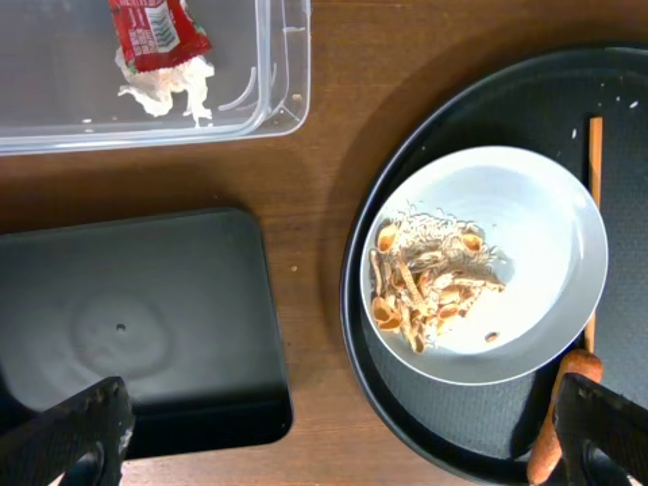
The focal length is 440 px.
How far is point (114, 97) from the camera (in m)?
0.308
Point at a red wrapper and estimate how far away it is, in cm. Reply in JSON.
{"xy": [161, 35], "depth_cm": 26.5}
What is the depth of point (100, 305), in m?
0.346
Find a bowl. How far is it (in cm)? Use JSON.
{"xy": [500, 188], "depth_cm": 32.5}
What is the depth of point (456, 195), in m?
0.327
